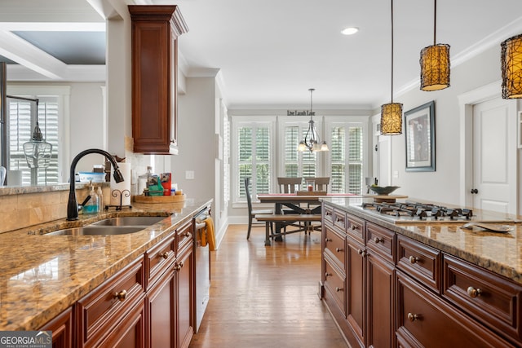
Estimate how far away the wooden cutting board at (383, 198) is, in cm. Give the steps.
Endpoints: (363, 197), (408, 197)
True size: about 34.6 cm
Apparent size = 408 - 363 = 45 px
Focal length: about 320 px
Distance from the camera = focal length * true size / apparent size = 320 * 34.6 / 45 = 246.0 cm
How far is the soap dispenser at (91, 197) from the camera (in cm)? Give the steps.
Endpoints: (90, 181), (90, 213)
True size: about 20.3 cm
Apparent size = 213 - 181 = 32 px
Distance from the camera = focal length * true size / apparent size = 320 * 20.3 / 32 = 203.0 cm
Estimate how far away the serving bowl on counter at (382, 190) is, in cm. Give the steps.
Endpoints: (369, 186), (399, 188)
True size: about 23.8 cm
Apparent size = sqrt((399 - 369)^2 + (188 - 186)^2) = 30 px
Distance from the camera = focal length * true size / apparent size = 320 * 23.8 / 30 = 253.9 cm
